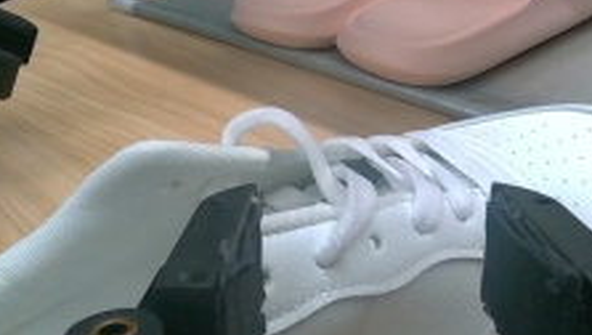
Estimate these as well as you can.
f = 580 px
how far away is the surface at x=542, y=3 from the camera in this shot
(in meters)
about 0.336 m

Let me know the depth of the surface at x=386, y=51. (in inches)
about 12.7 in

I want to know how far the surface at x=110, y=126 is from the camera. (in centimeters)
about 35.2 cm

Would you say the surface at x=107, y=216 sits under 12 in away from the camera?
yes

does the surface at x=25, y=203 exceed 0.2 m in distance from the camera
yes

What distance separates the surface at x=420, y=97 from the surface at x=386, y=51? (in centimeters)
about 3.2 cm

